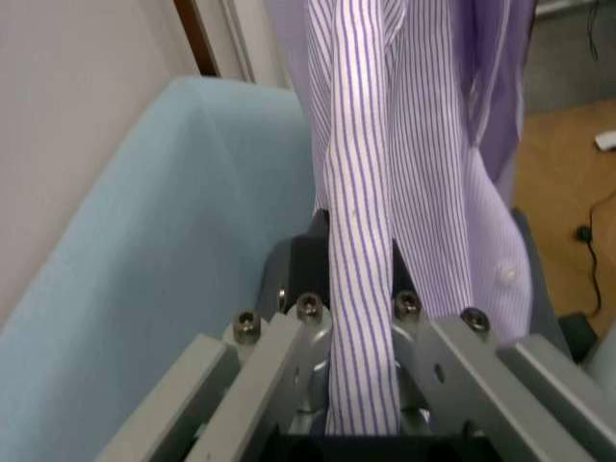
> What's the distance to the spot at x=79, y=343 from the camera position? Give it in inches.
15 in.
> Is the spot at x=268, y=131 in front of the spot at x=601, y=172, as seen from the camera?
Yes.
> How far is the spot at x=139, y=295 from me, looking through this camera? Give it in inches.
18 in.
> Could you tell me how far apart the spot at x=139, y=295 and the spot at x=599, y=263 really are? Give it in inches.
50 in.
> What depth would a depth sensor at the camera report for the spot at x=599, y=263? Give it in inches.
38 in.
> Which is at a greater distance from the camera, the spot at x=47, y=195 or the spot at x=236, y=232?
The spot at x=236, y=232.
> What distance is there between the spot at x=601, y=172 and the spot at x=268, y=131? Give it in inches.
49 in.
